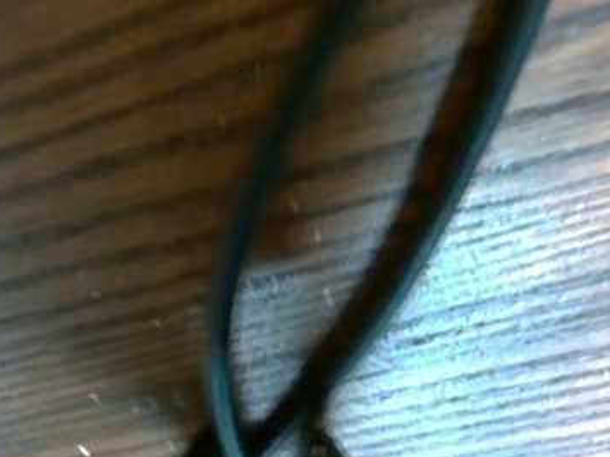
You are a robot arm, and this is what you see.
Between the spot at pixel (267, 64) and the spot at pixel (162, 401), the lens is nearest to the spot at pixel (267, 64).
The spot at pixel (327, 249) lies at roughly 7.4 cm from the camera.
The spot at pixel (148, 268) has a depth from the camera of 7.5 cm.
The distance from the spot at pixel (0, 423) to the spot at pixel (148, 268) is 4.5 cm.
Comparing the spot at pixel (0, 423) with the spot at pixel (512, 98), the nearer to the camera is the spot at pixel (512, 98).
The direct distance between the spot at pixel (327, 249) and the spot at pixel (267, 64) works out to 2.5 cm.
Relative to the camera, the spot at pixel (597, 262) sits at a depth of 7.7 cm.
The actual distance between the spot at pixel (597, 262) and the spot at pixel (512, 98) is close to 2.8 cm.
